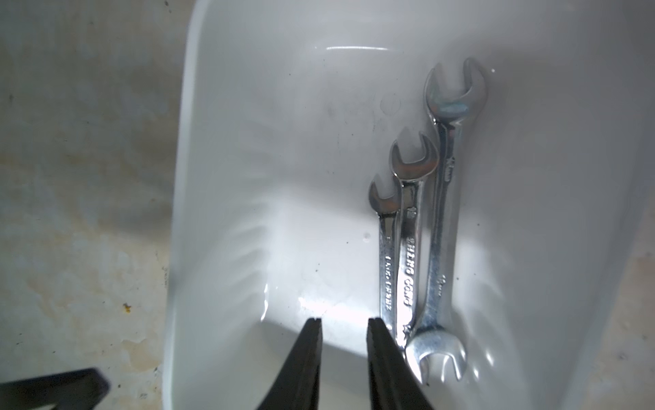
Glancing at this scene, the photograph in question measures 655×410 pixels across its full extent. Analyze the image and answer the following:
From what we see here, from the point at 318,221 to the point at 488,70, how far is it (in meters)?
0.12

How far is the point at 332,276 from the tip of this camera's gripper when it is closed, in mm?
60

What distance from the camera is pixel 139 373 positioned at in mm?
202

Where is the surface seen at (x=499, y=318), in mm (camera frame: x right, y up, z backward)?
(100, -64, -135)

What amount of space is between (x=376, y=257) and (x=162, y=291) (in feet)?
0.58

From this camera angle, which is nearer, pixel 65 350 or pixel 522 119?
pixel 522 119

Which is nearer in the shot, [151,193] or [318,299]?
[318,299]

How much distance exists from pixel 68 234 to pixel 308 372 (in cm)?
26.3

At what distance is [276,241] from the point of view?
161 millimetres

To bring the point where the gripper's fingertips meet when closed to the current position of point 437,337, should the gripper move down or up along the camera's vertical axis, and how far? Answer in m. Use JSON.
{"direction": "down", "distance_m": 0.023}

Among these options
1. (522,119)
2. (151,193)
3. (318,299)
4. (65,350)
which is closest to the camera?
(522,119)

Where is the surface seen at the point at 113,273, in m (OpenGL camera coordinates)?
(-0.187, -0.057, -0.197)

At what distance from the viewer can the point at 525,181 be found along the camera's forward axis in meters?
0.12

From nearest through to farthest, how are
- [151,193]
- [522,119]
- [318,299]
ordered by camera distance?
[522,119], [318,299], [151,193]

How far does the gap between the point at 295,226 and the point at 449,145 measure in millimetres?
104

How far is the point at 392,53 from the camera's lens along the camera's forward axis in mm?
133

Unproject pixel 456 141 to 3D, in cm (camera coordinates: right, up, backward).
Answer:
(6.9, 3.1, -12.6)

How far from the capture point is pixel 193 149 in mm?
96

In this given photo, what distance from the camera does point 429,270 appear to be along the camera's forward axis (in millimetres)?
134

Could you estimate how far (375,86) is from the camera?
0.449 feet

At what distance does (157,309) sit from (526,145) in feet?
0.92

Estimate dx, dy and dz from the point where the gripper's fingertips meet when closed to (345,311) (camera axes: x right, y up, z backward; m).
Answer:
(0.009, -0.018, -0.060)

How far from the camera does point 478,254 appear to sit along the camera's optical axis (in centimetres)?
13.1

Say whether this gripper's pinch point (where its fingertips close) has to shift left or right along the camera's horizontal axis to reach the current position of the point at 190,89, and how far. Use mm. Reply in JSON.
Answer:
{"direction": "left", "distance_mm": 56}

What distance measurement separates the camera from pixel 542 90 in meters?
0.12

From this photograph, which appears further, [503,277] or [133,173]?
[133,173]

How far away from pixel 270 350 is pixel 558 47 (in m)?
0.23
